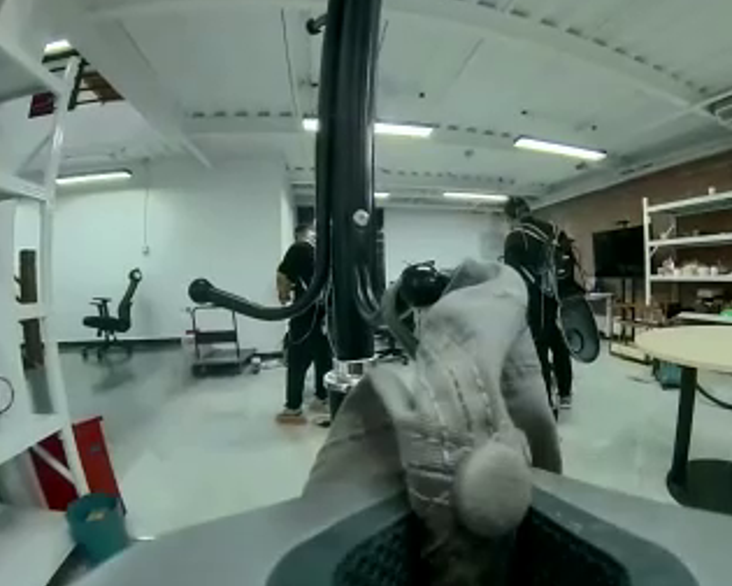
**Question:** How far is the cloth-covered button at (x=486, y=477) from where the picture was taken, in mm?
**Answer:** 71 millimetres

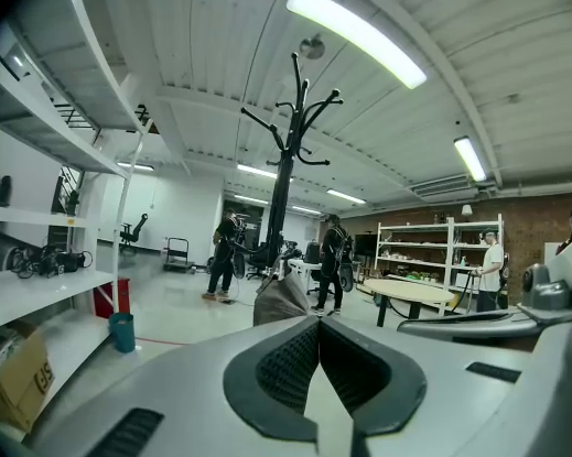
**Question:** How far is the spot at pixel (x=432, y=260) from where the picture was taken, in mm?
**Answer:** 2747 millimetres

